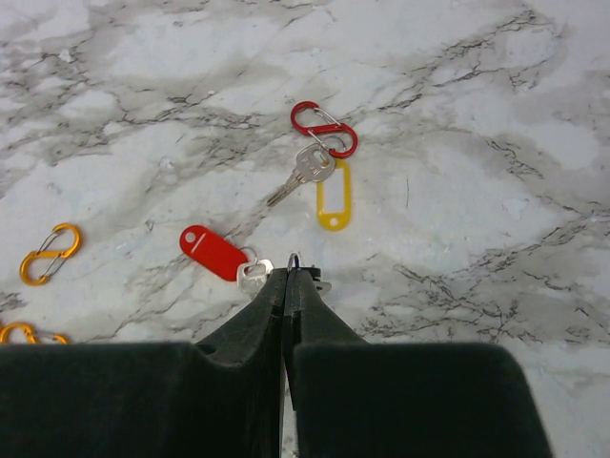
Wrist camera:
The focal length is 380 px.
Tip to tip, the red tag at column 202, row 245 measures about 4.2 centimetres.
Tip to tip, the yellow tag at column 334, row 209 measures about 3.9 centimetres.
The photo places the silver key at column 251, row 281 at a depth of 24.6 centimetres.
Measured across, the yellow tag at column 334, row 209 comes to 2.1 centimetres.
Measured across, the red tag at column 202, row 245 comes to 2.2 centimetres.
